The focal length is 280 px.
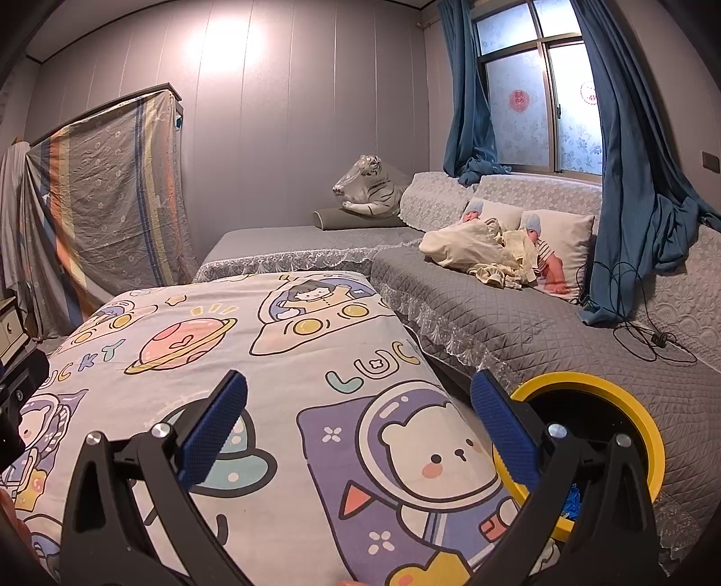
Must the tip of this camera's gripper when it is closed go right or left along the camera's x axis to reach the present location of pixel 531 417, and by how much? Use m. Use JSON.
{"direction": "right", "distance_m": 0.056}

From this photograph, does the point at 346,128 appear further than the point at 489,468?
Yes

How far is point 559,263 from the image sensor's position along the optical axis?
89.8 cm

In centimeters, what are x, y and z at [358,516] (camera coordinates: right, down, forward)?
(-0.1, 16.1, 15.2)

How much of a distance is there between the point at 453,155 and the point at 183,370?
2040 mm

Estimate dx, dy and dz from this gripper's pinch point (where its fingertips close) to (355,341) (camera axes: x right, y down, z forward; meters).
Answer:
(-0.008, 0.031, 0.255)

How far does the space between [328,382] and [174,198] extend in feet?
5.882

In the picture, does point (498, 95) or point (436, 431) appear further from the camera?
point (498, 95)

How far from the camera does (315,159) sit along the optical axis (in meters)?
2.125

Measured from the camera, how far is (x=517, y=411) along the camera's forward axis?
0.250ft

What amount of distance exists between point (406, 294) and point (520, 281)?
0.490m

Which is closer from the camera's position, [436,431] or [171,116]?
[436,431]

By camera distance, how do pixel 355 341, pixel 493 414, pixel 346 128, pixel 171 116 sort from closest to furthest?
1. pixel 493 414
2. pixel 355 341
3. pixel 171 116
4. pixel 346 128

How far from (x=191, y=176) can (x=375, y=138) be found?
163.3 cm

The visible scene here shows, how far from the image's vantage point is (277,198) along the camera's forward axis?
2.137 meters

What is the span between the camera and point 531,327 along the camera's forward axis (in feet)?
2.234

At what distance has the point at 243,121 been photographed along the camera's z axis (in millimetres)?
1790

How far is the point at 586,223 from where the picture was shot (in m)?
0.822

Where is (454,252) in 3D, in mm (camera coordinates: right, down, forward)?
(393, -171, 1104)

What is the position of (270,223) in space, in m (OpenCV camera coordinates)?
(-0.763, -0.586, 2.195)

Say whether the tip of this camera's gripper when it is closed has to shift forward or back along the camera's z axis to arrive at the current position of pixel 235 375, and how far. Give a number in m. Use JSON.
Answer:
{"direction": "back", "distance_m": 0.030}

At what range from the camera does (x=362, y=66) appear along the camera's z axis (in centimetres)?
191.5

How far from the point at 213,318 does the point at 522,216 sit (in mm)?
1334

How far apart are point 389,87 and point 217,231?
205.0cm

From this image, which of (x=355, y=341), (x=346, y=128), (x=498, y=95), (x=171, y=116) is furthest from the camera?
(x=346, y=128)

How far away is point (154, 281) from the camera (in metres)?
1.499

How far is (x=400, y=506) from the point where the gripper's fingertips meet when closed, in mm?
129
